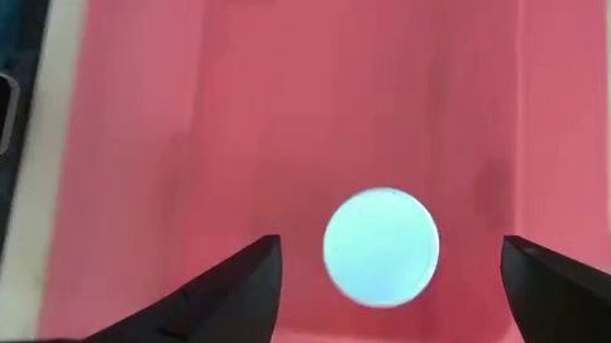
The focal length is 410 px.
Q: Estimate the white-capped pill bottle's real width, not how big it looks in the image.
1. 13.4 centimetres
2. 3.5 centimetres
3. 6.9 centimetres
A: 2
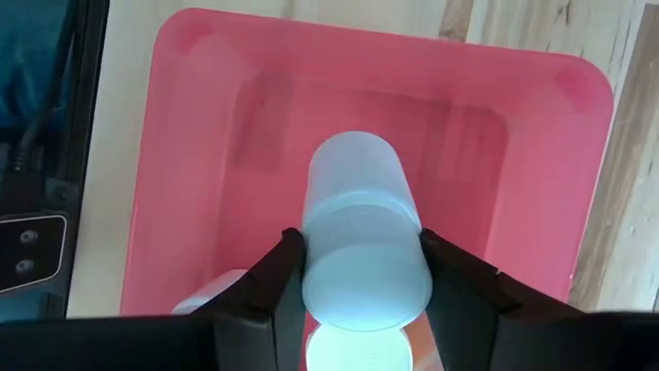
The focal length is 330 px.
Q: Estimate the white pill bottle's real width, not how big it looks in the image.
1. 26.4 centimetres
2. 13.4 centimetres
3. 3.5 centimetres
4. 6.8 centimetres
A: 3
